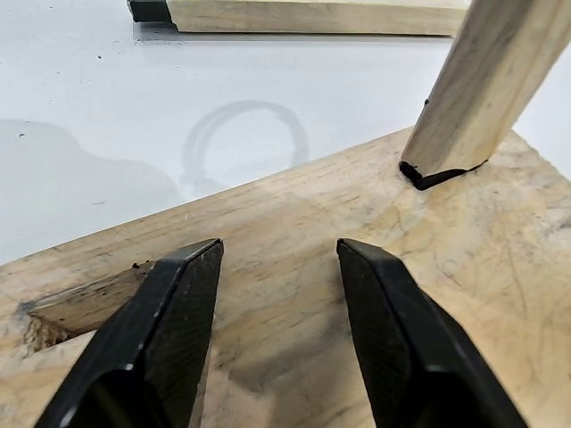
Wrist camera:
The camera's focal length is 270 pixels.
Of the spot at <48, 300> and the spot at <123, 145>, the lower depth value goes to the spot at <48, 300>.
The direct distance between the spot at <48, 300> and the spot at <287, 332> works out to 82 mm.
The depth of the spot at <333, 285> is 102 mm.
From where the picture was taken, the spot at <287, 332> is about 93 mm away.
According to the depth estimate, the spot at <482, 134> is 108 mm from the camera.
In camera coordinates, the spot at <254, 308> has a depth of 97 mm.
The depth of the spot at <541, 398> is 86 mm.
